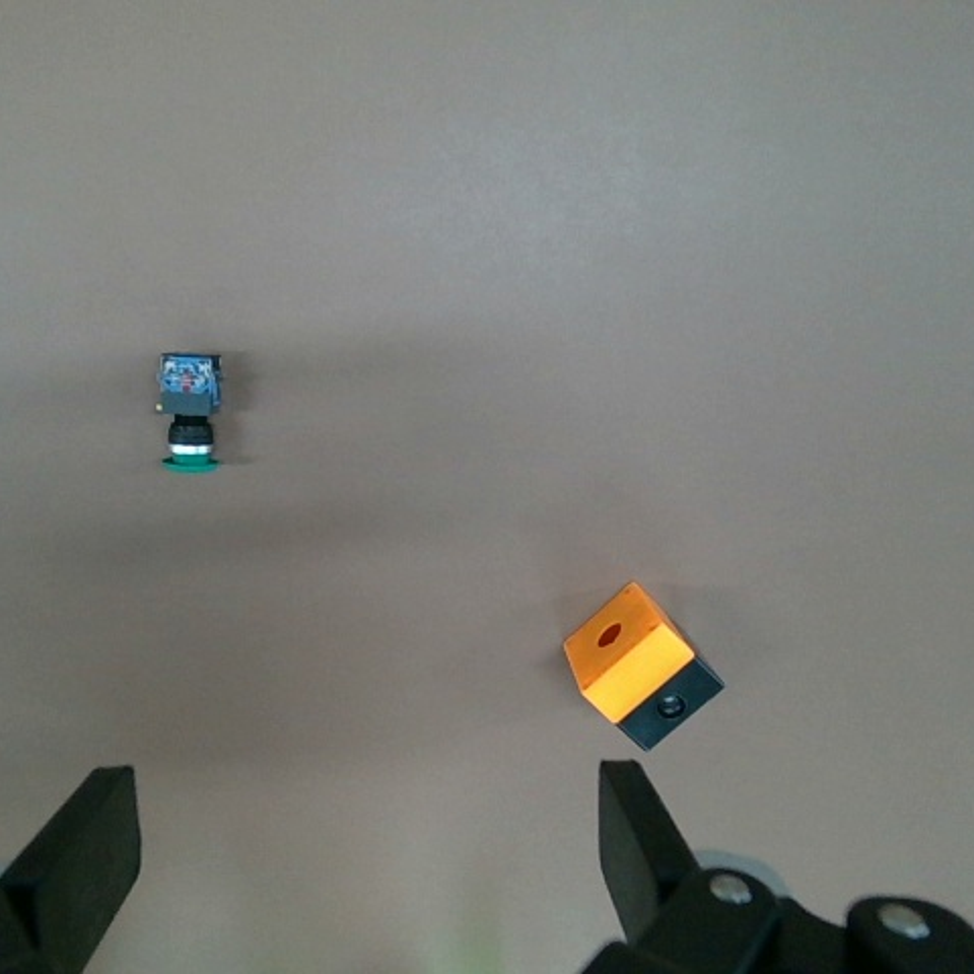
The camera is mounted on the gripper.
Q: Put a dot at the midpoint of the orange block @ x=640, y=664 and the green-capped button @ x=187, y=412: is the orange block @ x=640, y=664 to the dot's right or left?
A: right
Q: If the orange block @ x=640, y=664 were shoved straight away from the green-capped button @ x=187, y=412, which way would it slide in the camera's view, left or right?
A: right
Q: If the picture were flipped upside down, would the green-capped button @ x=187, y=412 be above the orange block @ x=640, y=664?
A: no
